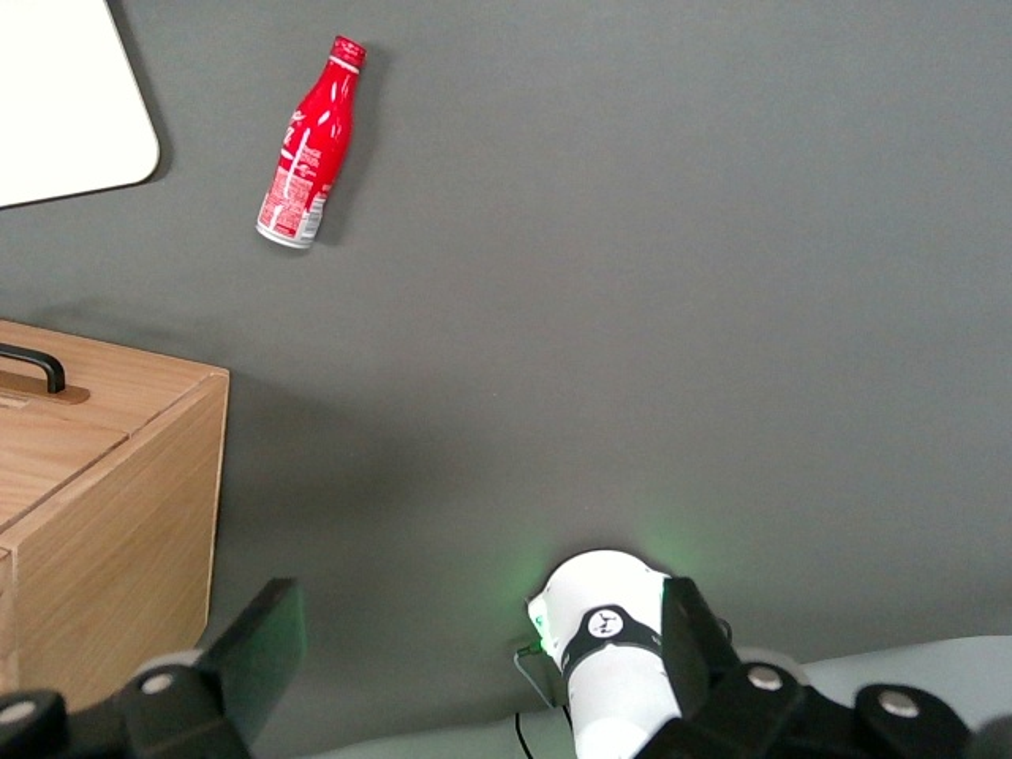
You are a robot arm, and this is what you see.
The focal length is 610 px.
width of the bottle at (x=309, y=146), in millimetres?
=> About 52 mm.
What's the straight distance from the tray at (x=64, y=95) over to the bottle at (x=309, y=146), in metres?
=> About 0.242 m.
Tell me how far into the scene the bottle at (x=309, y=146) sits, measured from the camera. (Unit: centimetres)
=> About 53.1 cm.
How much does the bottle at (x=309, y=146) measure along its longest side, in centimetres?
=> About 18.6 cm.
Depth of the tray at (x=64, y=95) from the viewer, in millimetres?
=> About 555 mm.
